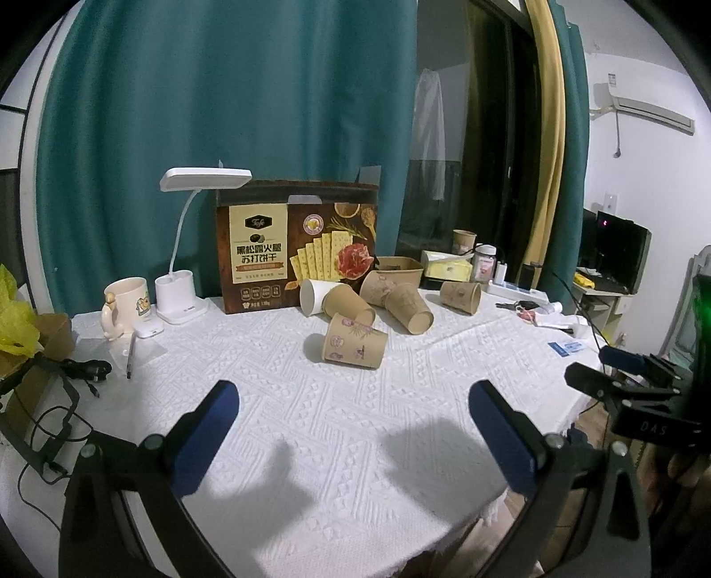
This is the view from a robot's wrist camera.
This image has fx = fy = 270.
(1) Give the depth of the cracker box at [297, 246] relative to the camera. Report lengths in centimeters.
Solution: 51.5 centimeters
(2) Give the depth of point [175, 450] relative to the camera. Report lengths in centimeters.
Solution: 6.0 centimeters
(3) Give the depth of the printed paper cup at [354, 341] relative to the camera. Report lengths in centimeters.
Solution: 37.2 centimeters
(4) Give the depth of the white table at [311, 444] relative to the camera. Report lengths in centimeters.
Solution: 26.4 centimeters
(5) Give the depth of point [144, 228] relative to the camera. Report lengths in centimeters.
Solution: 44.3 centimeters
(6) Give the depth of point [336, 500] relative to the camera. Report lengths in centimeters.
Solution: 20.5 centimeters
